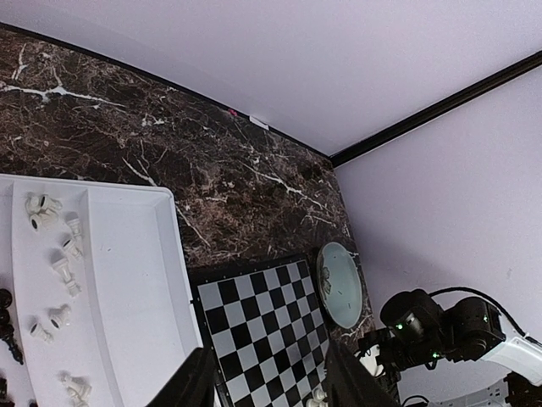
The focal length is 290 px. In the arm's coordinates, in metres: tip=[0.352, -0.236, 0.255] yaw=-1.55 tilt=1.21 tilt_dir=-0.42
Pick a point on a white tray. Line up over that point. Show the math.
White tray: pixel (132, 332)
Going straight down, the gripper lands at: (90, 352)
Offset right in the picture ~ 0.045 m
Offset up in the picture ~ 0.031 m
Picture right, in the arm's axes = (cos(yaw), sin(yaw)) = (cos(-1.55), sin(-1.55)) = (0.021, -1.000)
Picture up, in the arm's axes = (-sin(yaw), cos(yaw)) = (1.000, 0.021)
Move = offset right * picture right + offset up * picture up = 0.045 * (0.021, -1.000) + 0.031 * (1.000, 0.021) = (0.032, -0.044) m
Goal = tip + move = (0.352, -0.236) + (0.032, -0.044) = (0.384, -0.280) m
Distance to move = sqrt(0.032**2 + (-0.044)**2) = 0.054 m
Lined up already (within 0.02 m)? 0.054 >= 0.02, so no
